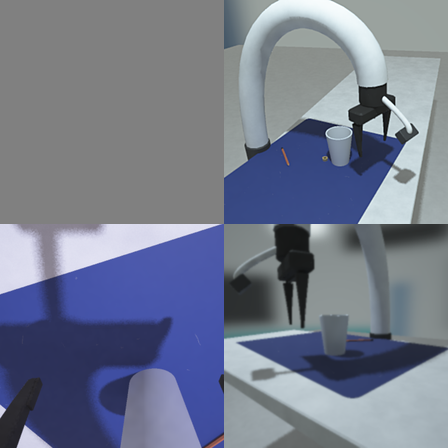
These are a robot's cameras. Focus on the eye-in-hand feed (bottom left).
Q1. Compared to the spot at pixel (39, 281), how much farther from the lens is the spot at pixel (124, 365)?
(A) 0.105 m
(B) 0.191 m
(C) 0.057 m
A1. C

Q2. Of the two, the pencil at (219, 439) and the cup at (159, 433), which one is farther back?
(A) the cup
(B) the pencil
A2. B

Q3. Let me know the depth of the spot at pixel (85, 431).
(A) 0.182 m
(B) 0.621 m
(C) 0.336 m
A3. C

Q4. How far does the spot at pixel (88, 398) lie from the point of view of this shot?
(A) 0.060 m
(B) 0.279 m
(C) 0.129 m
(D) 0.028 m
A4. B

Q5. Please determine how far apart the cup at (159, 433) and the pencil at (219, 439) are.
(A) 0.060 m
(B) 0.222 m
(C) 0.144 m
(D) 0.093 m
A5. B

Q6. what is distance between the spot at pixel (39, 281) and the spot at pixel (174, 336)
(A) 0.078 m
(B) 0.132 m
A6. B

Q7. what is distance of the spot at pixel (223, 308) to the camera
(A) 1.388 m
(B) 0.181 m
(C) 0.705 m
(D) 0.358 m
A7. B

